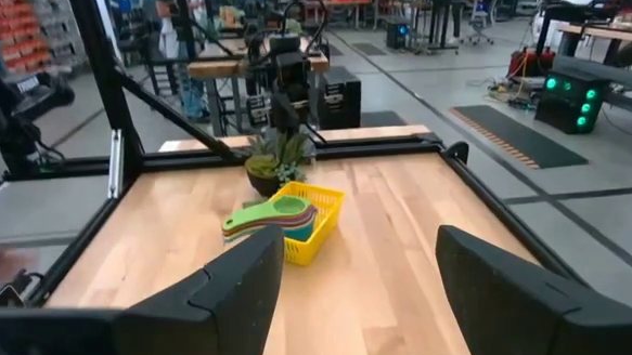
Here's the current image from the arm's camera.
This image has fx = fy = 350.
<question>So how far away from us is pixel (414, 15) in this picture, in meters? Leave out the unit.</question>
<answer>5.441</answer>
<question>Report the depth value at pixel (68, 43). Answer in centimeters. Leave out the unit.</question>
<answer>479.3</answer>
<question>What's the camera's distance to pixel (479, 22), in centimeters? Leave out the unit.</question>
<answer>551.9</answer>
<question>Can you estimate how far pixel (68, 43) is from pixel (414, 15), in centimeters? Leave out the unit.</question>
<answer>496.3</answer>
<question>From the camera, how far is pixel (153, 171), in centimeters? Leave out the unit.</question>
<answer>82.8</answer>
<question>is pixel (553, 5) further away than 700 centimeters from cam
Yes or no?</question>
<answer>no</answer>
